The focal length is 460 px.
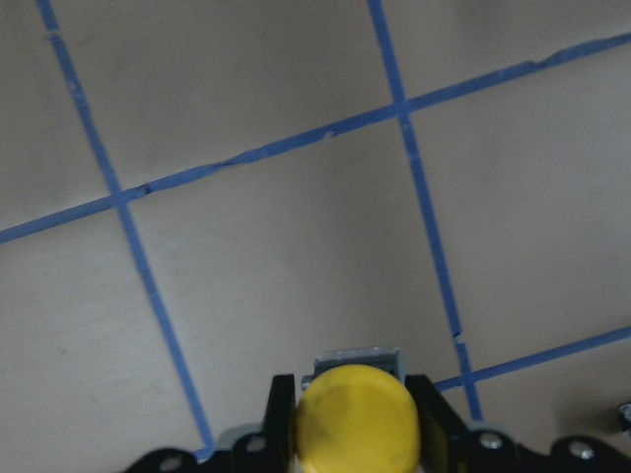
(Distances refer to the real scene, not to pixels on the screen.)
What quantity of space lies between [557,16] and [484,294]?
0.740ft

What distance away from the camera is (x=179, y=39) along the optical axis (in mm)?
352

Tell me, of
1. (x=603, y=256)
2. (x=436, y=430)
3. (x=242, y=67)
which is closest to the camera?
(x=436, y=430)

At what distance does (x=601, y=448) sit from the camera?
10.6 cm

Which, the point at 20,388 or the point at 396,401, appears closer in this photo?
the point at 396,401

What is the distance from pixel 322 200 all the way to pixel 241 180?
0.068 meters

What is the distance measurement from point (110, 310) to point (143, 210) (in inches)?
3.69

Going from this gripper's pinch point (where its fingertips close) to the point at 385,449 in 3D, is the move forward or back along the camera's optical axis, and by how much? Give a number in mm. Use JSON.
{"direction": "back", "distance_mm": 23}

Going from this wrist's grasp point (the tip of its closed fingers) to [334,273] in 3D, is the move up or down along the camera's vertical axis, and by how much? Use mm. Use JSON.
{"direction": "up", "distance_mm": 26}

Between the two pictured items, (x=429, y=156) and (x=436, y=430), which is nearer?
(x=436, y=430)

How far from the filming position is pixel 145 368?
40.5 centimetres

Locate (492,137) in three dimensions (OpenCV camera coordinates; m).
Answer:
(0.140, -0.079, 0.366)

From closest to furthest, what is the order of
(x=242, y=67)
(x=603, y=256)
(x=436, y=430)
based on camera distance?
(x=436, y=430), (x=242, y=67), (x=603, y=256)

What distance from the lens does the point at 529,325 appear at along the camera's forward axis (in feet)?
1.303

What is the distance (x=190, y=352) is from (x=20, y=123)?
0.763ft

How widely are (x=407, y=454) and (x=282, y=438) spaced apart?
4.2cm

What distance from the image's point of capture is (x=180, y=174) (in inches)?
14.65

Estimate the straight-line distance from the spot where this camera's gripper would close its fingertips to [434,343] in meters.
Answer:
0.259

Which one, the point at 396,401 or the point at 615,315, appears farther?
the point at 615,315

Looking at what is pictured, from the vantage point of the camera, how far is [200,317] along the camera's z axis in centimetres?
39.6

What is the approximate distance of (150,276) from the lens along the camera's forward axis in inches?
15.30

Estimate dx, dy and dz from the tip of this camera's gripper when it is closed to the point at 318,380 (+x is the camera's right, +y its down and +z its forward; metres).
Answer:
(-0.011, -0.010, -0.010)

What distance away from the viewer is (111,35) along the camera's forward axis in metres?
0.351

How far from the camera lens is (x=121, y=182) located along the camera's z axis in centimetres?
37.3

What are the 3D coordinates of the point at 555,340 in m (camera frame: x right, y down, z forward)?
(0.208, 0.091, 0.400)

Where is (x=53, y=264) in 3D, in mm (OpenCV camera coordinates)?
(-223, 24, 386)

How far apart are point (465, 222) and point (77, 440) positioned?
1.307ft
